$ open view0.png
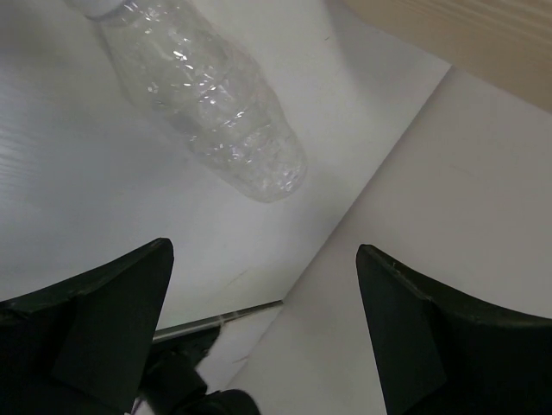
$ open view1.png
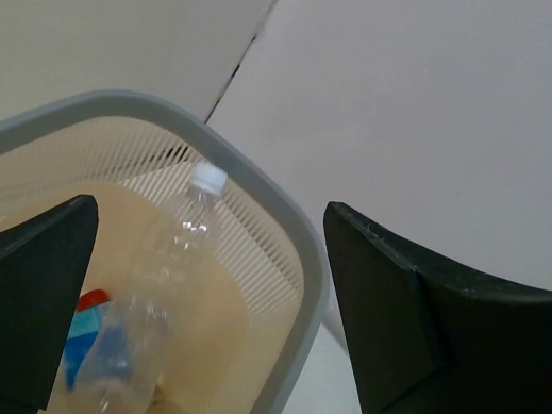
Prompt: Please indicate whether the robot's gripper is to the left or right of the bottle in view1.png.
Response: right

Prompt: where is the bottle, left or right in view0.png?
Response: left

